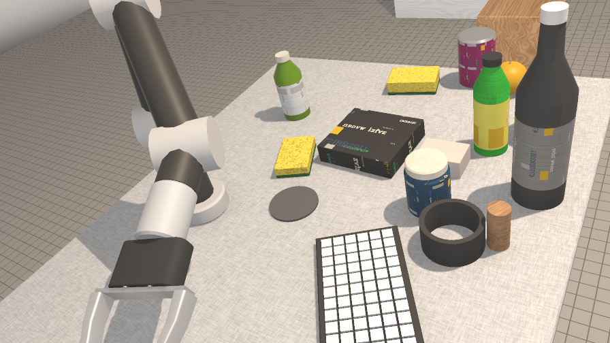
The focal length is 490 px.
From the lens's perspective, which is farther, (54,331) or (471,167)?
(471,167)

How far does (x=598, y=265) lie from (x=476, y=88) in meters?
0.925

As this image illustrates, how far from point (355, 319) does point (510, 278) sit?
0.715 ft

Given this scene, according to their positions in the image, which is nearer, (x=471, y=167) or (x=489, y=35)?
(x=471, y=167)

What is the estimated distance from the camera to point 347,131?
0.945m

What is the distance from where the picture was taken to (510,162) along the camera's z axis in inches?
32.69

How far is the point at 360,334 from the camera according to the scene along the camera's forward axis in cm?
61.6

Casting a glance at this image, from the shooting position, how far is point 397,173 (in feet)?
2.862

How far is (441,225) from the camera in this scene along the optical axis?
0.750 meters

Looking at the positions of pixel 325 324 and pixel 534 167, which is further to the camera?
pixel 534 167

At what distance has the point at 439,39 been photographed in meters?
2.751

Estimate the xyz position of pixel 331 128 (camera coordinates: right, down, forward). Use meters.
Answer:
(0.057, -0.091, 1.033)

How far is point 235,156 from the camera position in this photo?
1.031 m

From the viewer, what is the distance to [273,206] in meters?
0.869

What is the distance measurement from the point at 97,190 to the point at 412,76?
5.746 ft

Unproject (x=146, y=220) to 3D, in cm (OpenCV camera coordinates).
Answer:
(-18.8, 5.8, 57.5)

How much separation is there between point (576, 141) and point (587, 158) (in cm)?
4.7
